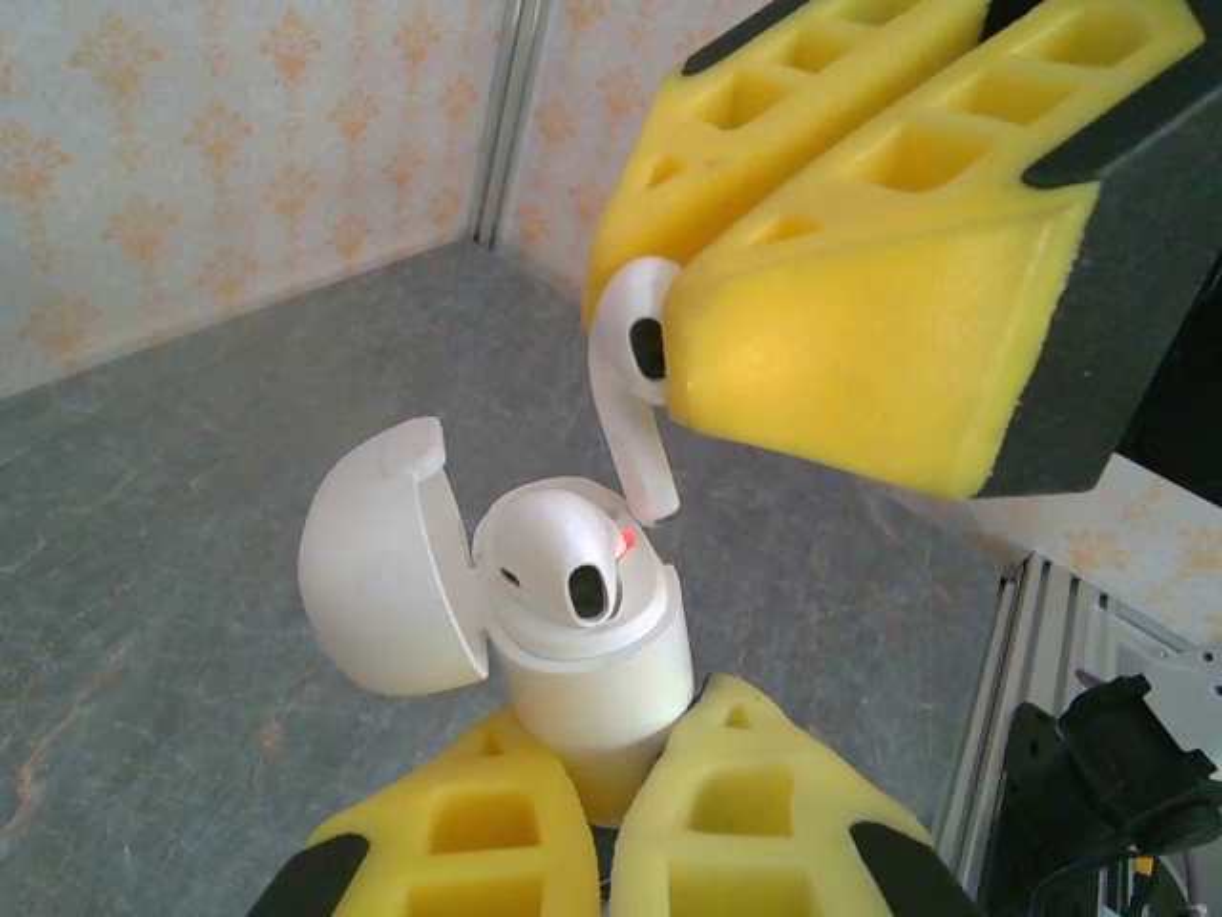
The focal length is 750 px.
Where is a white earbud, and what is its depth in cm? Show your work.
Location: (548, 549)
Opposite edges: (527, 607), (582, 497)
Apparent size = sqrt((582 - 527)^2 + (607 - 497)^2) = 123 px
Real size ≈ 1.2 cm
Distance from the camera = focal length * real size / apparent size = 750 * 1.2 / 123 = 7.3 cm
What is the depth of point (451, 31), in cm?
74.2
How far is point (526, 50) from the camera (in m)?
0.80
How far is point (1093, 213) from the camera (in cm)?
6.3
